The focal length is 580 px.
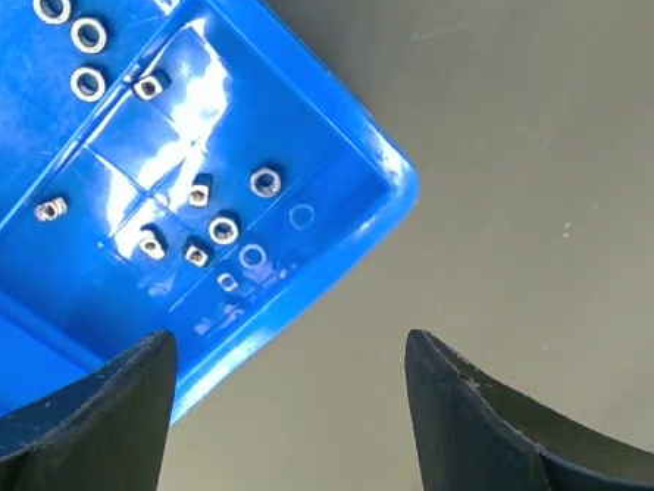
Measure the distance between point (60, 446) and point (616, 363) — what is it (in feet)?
1.06

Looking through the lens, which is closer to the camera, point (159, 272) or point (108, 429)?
point (108, 429)

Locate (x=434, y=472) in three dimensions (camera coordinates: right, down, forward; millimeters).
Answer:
(22, 47, 117)

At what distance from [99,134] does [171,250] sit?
6.2 cm

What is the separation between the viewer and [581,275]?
0.30 metres

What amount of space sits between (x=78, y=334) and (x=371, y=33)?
0.20 meters

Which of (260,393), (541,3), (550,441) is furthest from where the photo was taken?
(260,393)

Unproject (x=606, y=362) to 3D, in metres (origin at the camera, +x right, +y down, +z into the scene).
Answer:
(0.156, 0.065, 0.324)

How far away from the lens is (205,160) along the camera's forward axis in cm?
25.6

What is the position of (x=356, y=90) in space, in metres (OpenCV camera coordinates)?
(0.012, -0.066, 0.249)

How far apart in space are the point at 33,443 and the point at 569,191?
260 millimetres

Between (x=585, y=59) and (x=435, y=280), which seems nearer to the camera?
(x=585, y=59)

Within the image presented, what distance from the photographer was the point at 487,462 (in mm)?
85

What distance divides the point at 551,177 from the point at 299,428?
192 millimetres

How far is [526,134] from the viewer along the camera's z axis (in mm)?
263

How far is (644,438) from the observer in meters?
0.35

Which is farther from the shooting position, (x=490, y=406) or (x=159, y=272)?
(x=159, y=272)

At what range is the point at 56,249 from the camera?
268 mm

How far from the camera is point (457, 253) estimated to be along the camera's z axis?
28.7 cm

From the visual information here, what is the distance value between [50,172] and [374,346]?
181mm

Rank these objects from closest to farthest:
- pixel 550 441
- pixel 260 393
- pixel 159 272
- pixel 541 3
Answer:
pixel 550 441 < pixel 541 3 < pixel 159 272 < pixel 260 393

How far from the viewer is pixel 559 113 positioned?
26.0cm

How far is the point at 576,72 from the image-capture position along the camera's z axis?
0.25 metres
